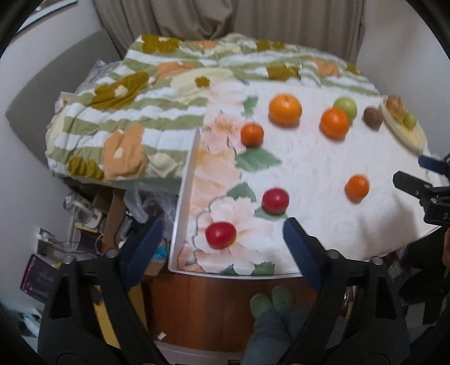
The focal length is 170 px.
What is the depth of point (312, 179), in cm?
22.9
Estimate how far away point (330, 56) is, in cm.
93.0
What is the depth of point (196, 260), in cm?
16.7
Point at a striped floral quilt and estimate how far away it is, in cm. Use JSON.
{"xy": [126, 112], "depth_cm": 64.4}
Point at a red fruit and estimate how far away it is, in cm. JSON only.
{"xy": [221, 234], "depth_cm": 17.9}
